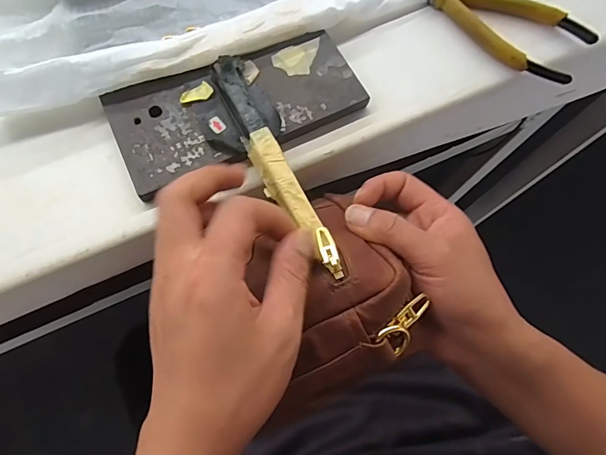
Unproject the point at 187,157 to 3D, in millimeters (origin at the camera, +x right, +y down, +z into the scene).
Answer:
(-82, -49, 281)

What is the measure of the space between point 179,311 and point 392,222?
136 millimetres

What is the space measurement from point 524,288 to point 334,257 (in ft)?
5.951

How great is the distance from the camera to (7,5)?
0.994 feet

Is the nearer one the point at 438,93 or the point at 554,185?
the point at 438,93

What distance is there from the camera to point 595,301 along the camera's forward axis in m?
1.638

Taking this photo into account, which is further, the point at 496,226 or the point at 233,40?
the point at 496,226

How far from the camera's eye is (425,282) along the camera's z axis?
25.0 cm

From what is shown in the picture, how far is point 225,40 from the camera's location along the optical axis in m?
0.298

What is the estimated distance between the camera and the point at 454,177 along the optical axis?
0.718 m

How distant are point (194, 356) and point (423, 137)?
0.868ft

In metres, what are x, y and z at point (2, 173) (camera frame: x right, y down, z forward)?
(-0.222, -0.040, 0.279)

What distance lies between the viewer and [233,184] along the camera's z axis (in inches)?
9.53

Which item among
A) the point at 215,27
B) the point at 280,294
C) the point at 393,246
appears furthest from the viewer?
the point at 215,27

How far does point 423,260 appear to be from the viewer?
0.813ft

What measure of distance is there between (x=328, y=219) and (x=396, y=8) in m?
0.183

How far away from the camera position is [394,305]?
0.238 m

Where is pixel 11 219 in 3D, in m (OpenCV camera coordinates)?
(-0.206, -0.006, 0.267)

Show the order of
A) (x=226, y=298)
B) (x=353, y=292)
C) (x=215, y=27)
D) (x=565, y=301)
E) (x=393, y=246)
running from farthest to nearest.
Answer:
(x=565, y=301), (x=215, y=27), (x=393, y=246), (x=353, y=292), (x=226, y=298)

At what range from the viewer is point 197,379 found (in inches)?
7.05

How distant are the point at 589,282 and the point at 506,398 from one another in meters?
1.640

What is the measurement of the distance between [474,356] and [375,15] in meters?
0.257

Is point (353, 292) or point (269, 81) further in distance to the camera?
point (269, 81)
